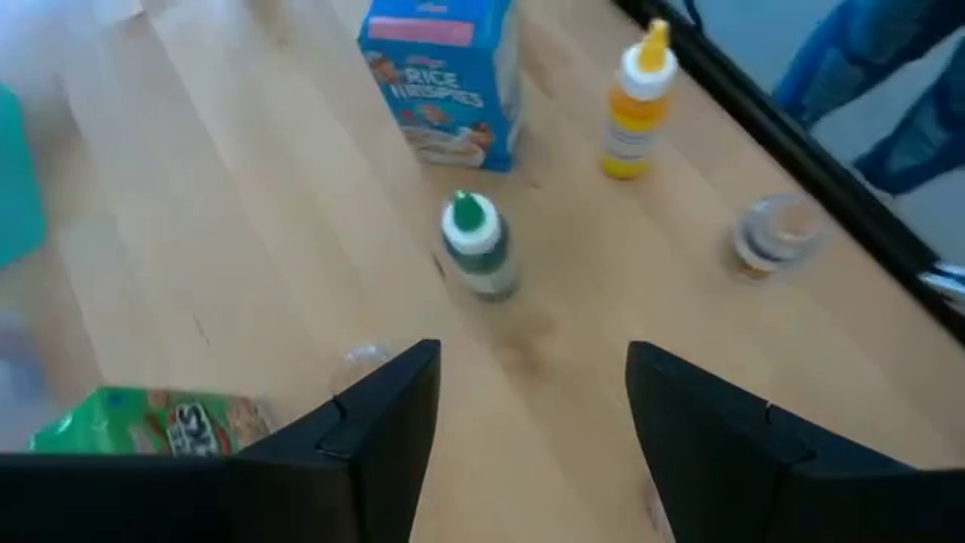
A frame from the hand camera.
Operator: After turning the printed photo 180 degrees, which side of the small green-capped bottle at (480, 249) is the yellow-capped bottle at (634, 79) on, left or right?
Robot: left
Operator: The arm sets a ruler down so it separates the small green-capped bottle at (480, 249) from the yellow-capped bottle at (634, 79). Which side of the ruler is the small green-capped bottle at (480, 249) on in the image, right or left?
Robot: left
